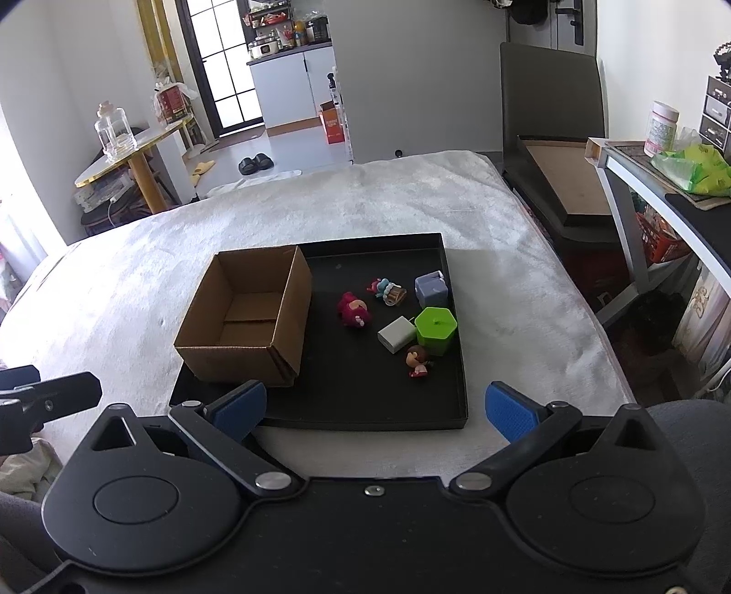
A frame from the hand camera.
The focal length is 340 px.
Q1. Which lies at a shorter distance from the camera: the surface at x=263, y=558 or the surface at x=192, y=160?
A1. The surface at x=263, y=558.

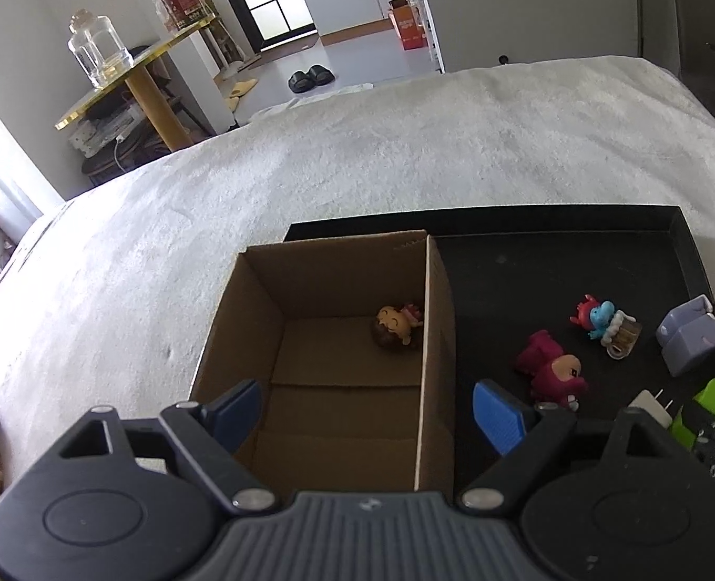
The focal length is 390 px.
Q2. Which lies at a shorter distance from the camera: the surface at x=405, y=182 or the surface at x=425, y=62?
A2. The surface at x=405, y=182.

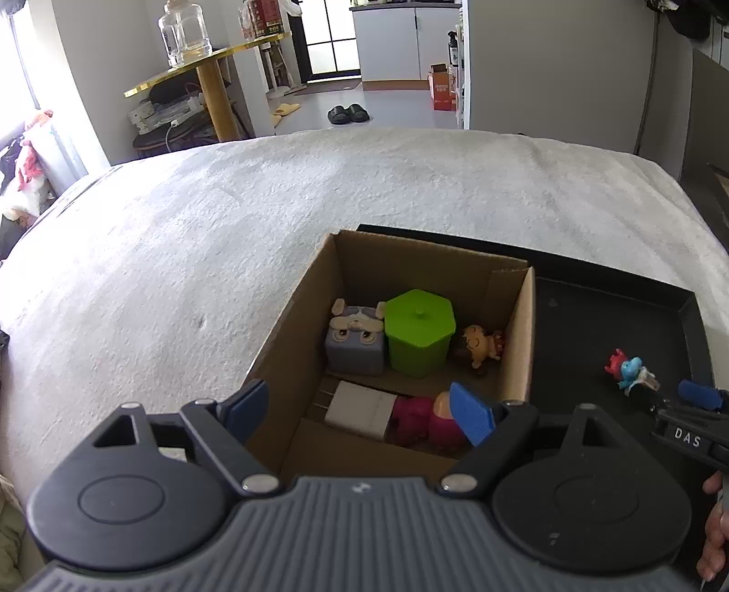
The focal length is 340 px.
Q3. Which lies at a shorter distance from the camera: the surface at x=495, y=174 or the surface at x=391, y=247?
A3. The surface at x=391, y=247.

